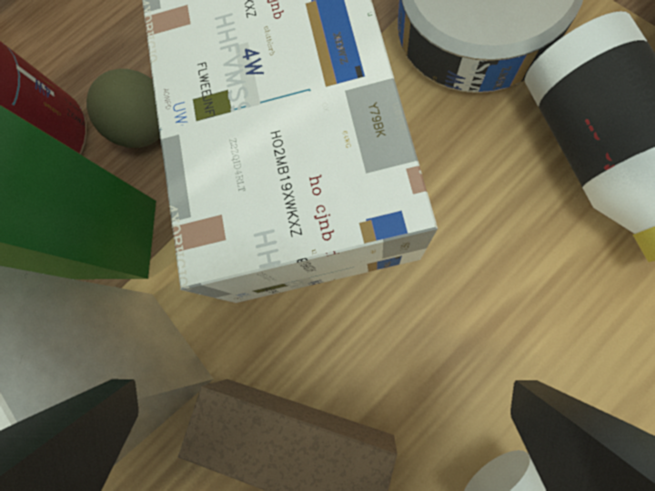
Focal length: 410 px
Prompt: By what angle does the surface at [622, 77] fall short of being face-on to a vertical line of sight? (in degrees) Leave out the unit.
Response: 12

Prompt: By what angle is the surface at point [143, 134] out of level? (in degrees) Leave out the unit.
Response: 83

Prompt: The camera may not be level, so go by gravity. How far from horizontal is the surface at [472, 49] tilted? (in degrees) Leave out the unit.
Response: 45

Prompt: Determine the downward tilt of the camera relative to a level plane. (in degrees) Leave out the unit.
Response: 76

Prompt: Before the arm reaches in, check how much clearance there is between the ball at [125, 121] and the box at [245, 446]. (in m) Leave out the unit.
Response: 0.128

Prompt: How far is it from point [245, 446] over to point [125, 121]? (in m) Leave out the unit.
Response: 0.161

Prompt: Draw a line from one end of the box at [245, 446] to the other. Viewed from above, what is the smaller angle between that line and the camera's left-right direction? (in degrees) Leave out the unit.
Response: 16

